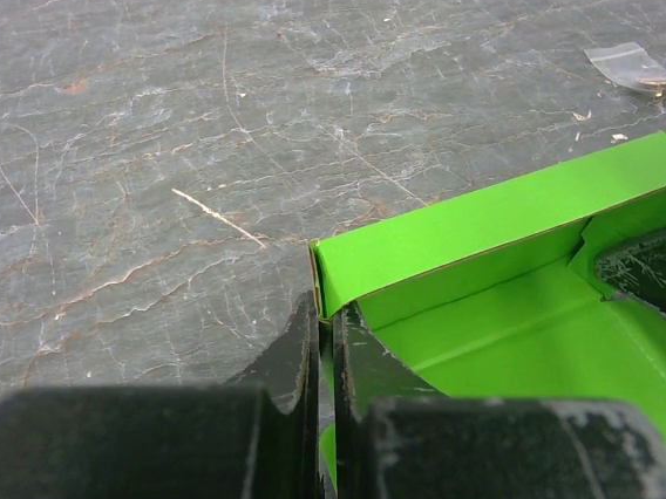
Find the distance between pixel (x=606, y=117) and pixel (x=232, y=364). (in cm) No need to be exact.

It comes to 25 cm.

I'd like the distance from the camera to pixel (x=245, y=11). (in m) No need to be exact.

I'd say 0.36 m.

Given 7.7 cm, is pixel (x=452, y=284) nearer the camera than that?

No.

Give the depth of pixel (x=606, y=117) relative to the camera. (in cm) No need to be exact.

The depth is 27 cm.

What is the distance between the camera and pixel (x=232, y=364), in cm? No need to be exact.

20 cm.

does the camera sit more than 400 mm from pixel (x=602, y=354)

No.

